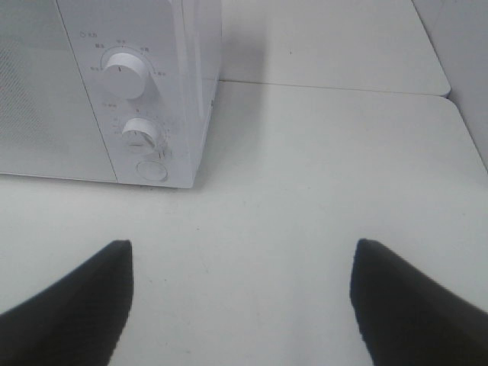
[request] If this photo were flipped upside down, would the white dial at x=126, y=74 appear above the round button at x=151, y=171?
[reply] no
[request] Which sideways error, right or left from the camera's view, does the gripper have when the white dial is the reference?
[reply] right
